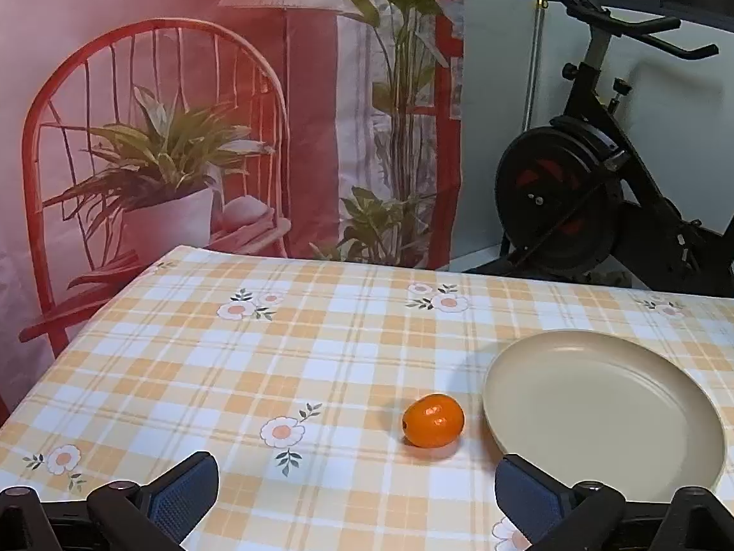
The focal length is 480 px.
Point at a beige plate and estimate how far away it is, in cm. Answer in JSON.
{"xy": [588, 405], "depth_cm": 33.7}
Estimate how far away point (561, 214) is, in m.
1.307
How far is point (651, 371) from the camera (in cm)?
35.0
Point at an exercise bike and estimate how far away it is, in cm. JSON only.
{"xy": [563, 212], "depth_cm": 129.5}
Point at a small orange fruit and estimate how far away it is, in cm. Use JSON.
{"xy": [433, 422], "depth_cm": 30.2}
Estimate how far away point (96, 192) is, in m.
0.511
